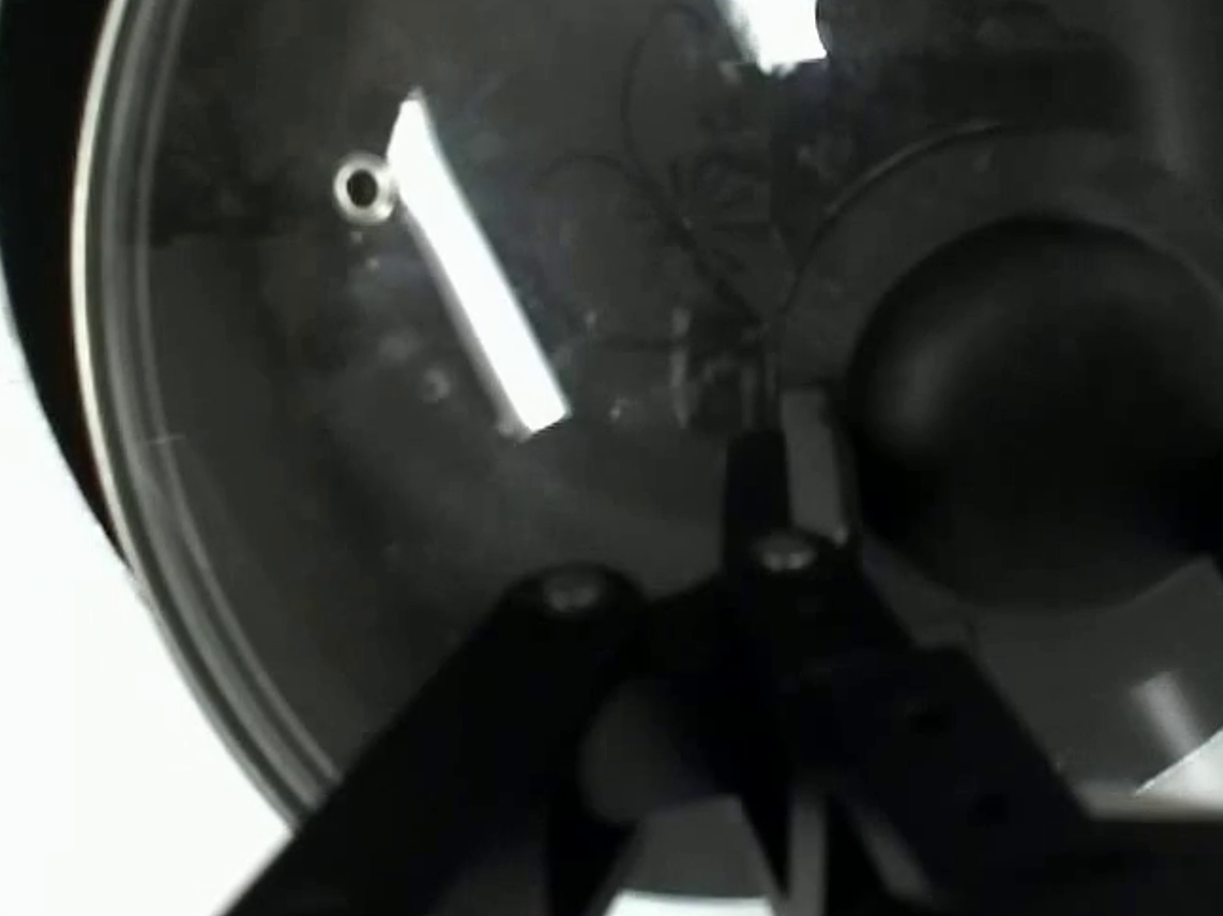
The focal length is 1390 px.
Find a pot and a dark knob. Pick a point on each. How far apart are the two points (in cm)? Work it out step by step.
Pot: at (31, 114), depth ≈ 19.9 cm
Dark knob: at (1055, 382), depth ≈ 15.2 cm
Gap in the image plane ≈ 14.2 cm
Depth gap = 19.9 − 15.2 = 4.7 cm
Total distance = √(gap in the image plane² + depth gap²) = √(14.2² + 4.7²) = 15.0 cm
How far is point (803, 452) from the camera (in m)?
0.15
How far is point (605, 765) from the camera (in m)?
0.11
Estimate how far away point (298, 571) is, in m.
0.21
